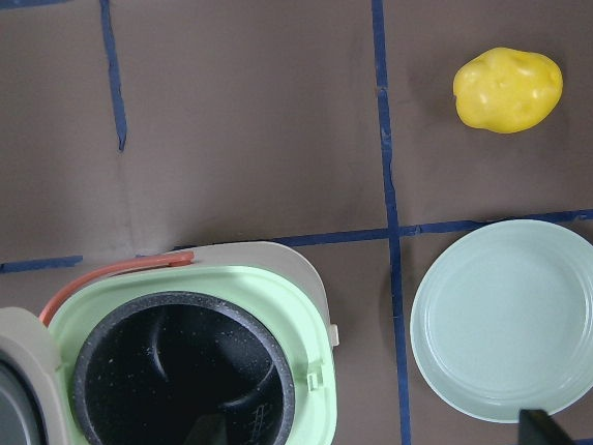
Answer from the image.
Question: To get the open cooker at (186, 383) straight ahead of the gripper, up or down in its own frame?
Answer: down

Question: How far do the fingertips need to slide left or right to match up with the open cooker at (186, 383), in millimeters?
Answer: left: 131 millimeters

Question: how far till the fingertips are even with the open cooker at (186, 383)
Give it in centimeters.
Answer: 22.1 centimeters

